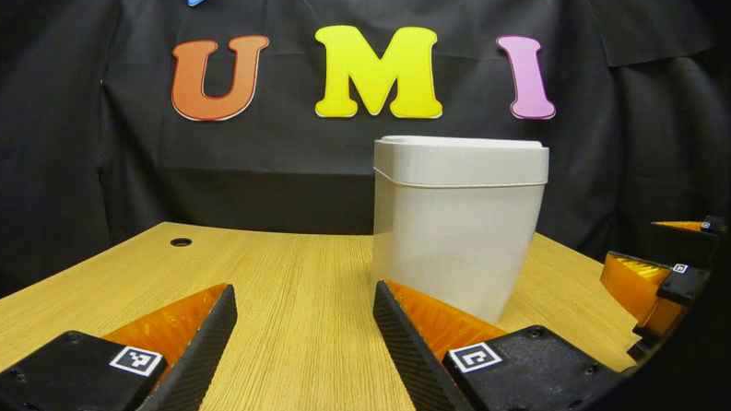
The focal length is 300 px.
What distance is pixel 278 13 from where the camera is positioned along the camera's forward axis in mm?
626

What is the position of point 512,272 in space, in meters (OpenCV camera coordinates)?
(0.170, 0.090, 0.302)

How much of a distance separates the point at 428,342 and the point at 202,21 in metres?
0.946

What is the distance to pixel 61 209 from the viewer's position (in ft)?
1.582

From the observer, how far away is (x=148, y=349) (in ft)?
0.227

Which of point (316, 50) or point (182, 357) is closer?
point (182, 357)

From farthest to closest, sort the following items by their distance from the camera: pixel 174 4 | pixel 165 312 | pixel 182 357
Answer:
pixel 174 4
pixel 165 312
pixel 182 357

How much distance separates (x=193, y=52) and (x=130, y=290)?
70.9cm

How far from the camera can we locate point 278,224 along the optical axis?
72.4 cm

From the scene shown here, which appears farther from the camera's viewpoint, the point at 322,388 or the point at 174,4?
the point at 174,4

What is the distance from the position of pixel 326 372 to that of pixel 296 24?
85.4cm

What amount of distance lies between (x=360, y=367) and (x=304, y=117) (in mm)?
621

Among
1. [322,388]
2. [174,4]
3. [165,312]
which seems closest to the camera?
[165,312]

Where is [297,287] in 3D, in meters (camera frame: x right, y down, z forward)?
(-0.104, 0.152, 0.452)

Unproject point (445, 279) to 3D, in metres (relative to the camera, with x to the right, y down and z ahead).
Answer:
(0.086, 0.089, 0.294)

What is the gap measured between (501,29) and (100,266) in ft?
3.959

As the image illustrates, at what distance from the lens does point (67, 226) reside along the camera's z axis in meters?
0.507

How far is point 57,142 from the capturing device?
439 millimetres

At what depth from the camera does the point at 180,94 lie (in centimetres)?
62.1

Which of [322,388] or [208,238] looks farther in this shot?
[208,238]

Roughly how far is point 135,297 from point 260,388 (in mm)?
258

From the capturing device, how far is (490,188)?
26.1 cm

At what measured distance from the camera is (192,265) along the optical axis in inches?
18.40
